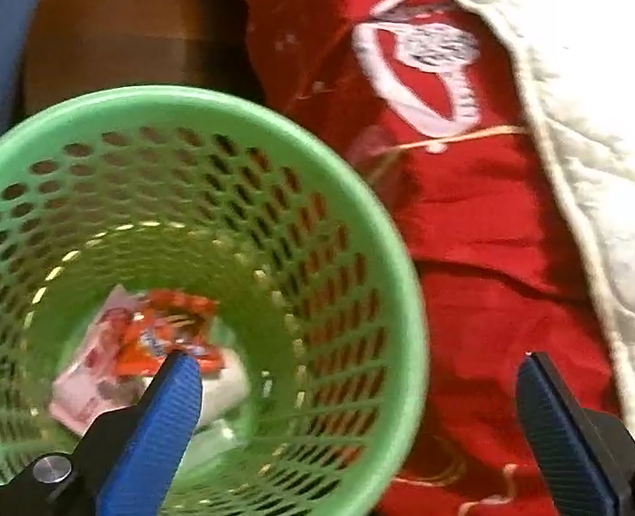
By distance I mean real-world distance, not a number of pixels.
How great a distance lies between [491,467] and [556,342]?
0.080m

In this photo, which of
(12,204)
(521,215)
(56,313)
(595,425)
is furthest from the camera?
(56,313)

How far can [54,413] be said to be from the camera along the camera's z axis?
0.400 m

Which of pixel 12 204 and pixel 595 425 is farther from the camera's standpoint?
pixel 12 204

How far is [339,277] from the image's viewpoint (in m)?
0.347

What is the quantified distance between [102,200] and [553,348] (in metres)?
0.304

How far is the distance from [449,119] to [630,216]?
14.7 centimetres

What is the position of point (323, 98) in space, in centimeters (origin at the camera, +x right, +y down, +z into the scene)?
(0.4, -14.0, 46.3)

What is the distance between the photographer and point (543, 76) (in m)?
0.328

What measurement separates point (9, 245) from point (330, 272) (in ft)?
0.687

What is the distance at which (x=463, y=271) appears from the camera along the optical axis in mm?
324

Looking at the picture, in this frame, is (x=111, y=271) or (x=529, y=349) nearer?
(x=529, y=349)

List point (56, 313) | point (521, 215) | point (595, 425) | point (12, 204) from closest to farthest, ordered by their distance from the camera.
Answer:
point (595, 425)
point (12, 204)
point (521, 215)
point (56, 313)

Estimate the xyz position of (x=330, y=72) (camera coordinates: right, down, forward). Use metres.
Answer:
(0.010, -0.161, 0.453)

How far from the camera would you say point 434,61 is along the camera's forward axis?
0.394 metres

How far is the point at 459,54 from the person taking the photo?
1.282 feet

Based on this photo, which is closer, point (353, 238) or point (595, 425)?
point (595, 425)

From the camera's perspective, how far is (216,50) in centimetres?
95.8

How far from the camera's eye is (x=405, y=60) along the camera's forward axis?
39.9cm

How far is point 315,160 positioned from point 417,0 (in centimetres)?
20.9

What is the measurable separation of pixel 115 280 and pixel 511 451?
0.354m

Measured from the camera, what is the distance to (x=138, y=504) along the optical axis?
0.082 m

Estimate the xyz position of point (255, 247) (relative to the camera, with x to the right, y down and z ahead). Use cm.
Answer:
(-4.7, -0.8, 41.3)
